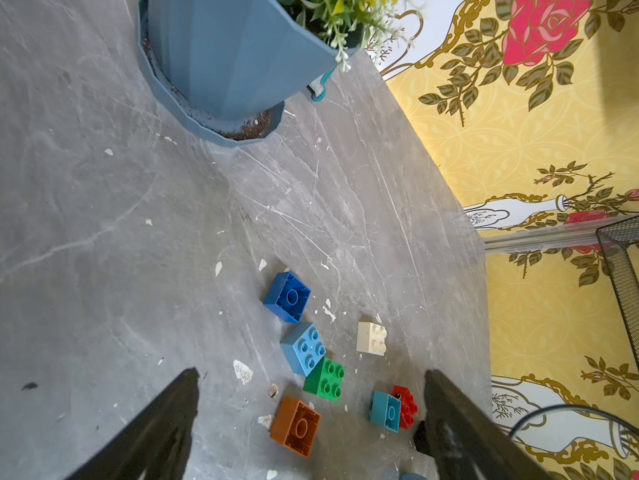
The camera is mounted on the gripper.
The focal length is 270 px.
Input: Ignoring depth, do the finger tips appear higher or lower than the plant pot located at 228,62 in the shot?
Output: Lower
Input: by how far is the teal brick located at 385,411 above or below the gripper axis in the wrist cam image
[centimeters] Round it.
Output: Down: 22 centimetres
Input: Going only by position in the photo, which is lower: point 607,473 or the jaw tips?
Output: Point 607,473
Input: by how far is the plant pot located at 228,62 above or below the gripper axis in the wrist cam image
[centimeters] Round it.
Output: Up: 10 centimetres
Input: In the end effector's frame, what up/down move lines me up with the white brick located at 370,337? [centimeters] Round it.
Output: Down: 15 centimetres
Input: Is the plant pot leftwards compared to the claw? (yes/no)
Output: Yes
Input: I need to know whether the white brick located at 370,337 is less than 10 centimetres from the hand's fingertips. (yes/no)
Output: No
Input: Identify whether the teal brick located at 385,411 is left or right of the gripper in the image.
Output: Right
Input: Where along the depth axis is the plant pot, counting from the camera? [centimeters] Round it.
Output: 17 centimetres
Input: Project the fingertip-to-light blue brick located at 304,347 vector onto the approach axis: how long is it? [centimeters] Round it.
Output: 11 centimetres
